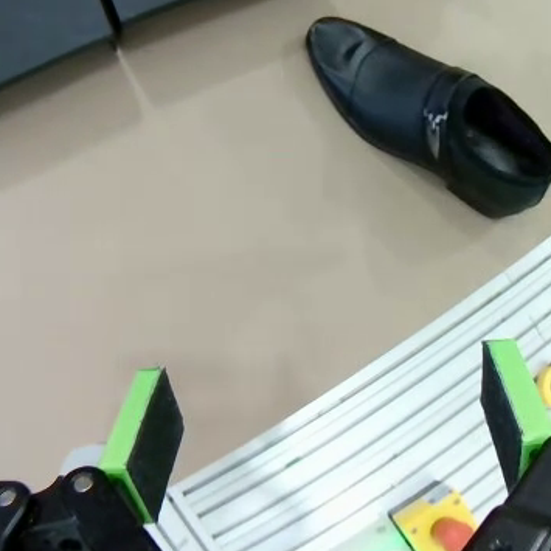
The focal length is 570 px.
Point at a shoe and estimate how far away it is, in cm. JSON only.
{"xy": [427, 112], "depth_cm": 48.7}
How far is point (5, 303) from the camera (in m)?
0.441
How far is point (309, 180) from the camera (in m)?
0.524
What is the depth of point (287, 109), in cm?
53.8
